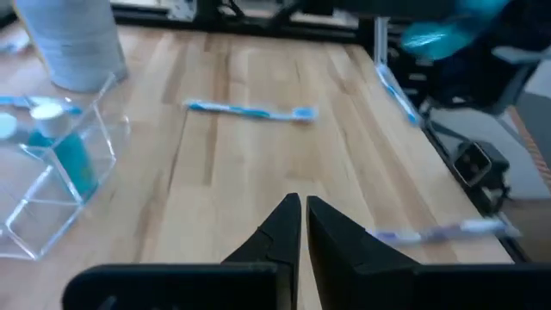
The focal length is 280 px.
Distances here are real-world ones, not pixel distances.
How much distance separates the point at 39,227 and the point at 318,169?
0.292 metres

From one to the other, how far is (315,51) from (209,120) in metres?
0.331

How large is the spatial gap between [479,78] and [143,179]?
1450 mm

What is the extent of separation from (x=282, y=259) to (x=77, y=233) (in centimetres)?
27.2

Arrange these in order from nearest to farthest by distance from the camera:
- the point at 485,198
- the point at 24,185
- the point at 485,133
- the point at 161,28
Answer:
the point at 24,185 → the point at 485,198 → the point at 161,28 → the point at 485,133

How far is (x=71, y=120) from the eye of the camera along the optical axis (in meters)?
0.243

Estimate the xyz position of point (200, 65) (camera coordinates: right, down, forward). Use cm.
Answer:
(-14.0, -16.7, 50.1)

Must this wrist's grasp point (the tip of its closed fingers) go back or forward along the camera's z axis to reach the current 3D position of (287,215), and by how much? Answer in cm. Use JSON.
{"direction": "back", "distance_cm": 2.4}

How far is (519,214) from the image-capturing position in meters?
0.334

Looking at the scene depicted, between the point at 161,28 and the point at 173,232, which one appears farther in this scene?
the point at 161,28

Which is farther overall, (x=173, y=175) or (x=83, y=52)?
(x=83, y=52)

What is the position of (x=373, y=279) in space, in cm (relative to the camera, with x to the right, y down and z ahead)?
(1.7, 2.2, 5.0)

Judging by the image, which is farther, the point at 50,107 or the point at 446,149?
the point at 446,149

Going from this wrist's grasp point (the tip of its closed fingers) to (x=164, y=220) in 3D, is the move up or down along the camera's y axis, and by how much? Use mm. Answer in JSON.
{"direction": "down", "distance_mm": 43}

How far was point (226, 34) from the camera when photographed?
24.19 inches

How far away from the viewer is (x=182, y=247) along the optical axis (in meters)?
0.257

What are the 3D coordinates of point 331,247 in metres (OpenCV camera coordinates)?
(0.014, 0.024, 0.073)

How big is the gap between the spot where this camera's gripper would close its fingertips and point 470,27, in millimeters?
152

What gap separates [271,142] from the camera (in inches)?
14.83

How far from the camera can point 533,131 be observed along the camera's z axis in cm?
208.9

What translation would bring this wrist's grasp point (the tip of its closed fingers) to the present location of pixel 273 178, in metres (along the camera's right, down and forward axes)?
(-0.016, 0.006, 0.222)

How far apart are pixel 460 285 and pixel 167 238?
26.6cm

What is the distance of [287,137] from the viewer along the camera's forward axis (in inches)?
15.28

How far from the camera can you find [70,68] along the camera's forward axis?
377mm

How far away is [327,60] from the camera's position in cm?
58.0

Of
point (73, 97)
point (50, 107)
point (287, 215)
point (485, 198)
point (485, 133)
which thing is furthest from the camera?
point (485, 133)

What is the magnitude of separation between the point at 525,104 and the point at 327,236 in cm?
315.3
